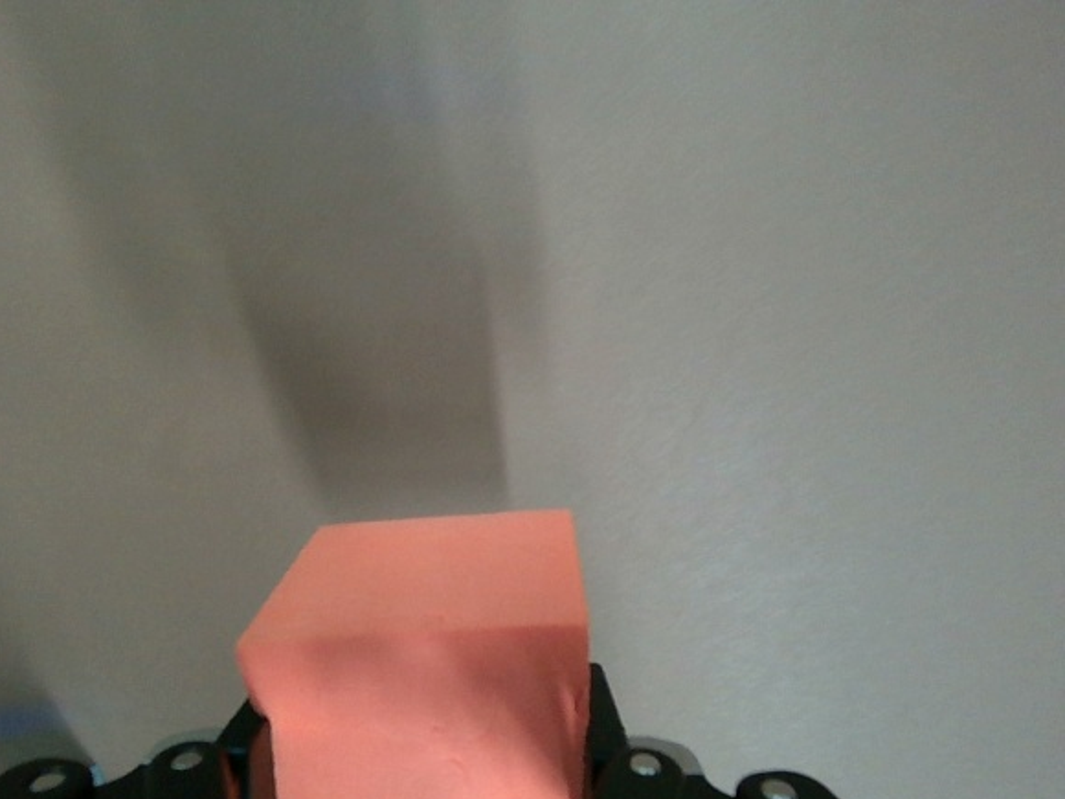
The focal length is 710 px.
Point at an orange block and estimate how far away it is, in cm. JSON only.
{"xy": [414, 656], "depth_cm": 12.1}
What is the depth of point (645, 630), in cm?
26.0
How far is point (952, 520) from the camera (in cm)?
23.8
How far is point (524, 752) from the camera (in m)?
0.125
